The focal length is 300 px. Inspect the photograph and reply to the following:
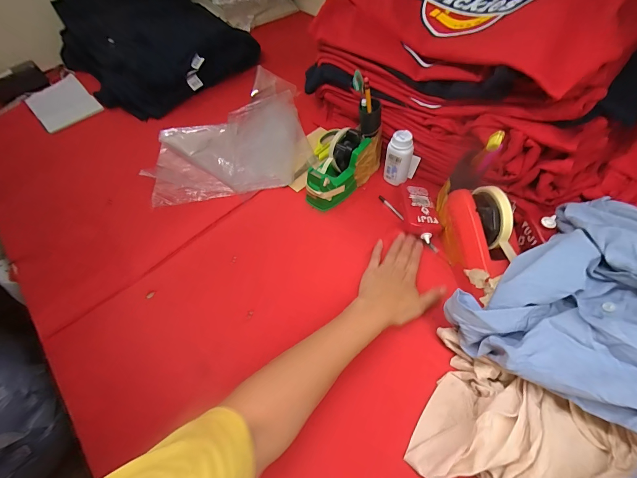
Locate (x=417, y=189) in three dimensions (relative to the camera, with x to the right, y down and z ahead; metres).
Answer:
(0.172, -0.086, 0.524)

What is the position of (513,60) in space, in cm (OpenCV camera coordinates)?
(24.0, -22.0, 37.3)

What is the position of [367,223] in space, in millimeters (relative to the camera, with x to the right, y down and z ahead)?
(90, -28, 556)

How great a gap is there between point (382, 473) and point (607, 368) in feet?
0.83

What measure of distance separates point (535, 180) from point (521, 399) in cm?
30.5

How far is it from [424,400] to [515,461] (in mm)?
102

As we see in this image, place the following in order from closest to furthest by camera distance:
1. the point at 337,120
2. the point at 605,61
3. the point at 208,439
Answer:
the point at 208,439 → the point at 605,61 → the point at 337,120

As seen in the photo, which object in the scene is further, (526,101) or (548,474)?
(526,101)

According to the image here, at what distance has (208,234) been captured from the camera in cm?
54.2

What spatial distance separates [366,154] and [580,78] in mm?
294

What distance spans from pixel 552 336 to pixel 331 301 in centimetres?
30.1

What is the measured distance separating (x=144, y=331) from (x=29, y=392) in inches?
30.82

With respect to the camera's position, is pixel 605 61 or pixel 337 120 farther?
pixel 337 120

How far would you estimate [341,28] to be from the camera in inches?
23.02

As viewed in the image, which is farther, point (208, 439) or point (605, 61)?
point (605, 61)

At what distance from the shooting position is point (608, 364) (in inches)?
10.95

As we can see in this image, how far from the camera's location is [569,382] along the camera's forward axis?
28.4 centimetres

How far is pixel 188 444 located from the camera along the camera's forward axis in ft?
0.78

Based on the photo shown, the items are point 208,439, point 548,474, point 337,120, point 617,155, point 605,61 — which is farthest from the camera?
point 337,120

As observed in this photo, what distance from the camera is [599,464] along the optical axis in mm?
281

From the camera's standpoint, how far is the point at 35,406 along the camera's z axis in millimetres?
915

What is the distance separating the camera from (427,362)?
401 millimetres

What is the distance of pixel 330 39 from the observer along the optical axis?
0.59 meters
